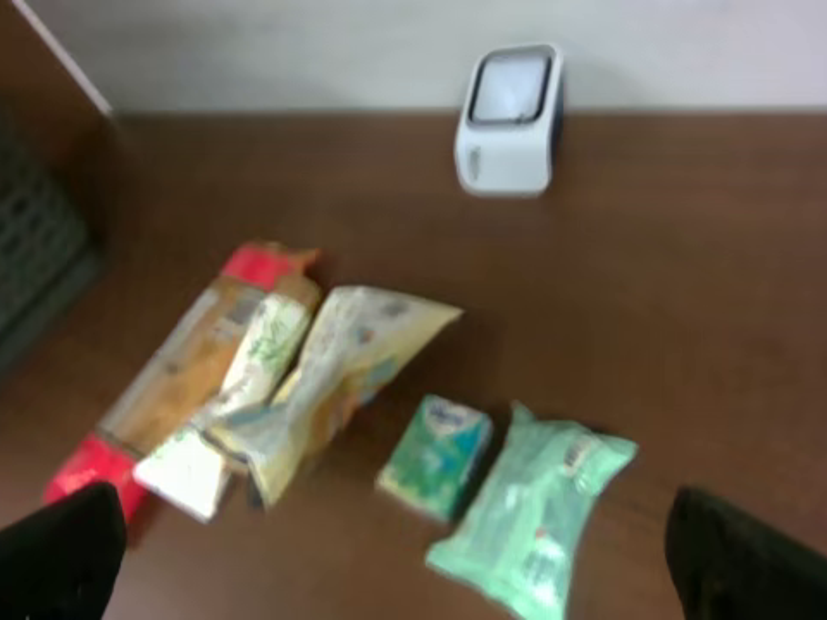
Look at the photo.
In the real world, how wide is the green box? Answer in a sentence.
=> My estimate is 56 millimetres.
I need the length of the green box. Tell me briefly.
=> around 79 millimetres
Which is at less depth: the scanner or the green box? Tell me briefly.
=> The green box, by the look of it.
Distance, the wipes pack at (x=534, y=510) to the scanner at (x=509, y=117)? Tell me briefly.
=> Roughly 361 millimetres.
